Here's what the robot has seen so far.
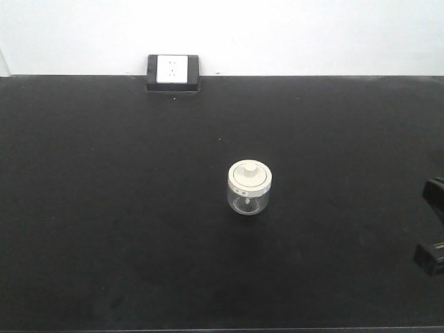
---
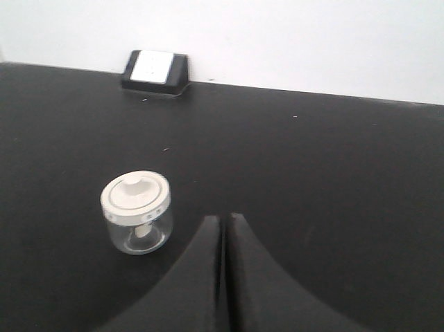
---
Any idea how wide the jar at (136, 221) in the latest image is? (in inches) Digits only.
3.0
